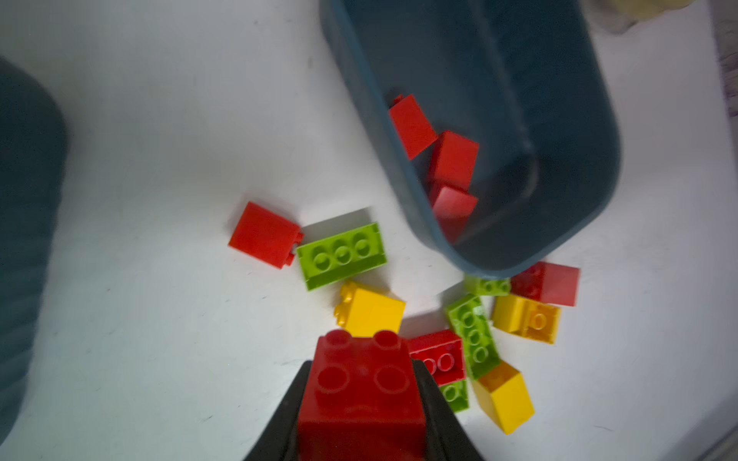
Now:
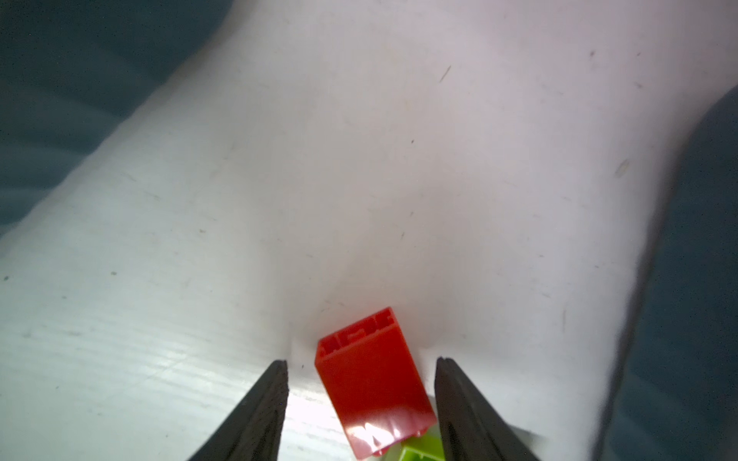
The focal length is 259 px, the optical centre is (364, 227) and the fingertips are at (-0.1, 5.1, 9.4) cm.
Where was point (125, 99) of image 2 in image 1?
[44, 227]
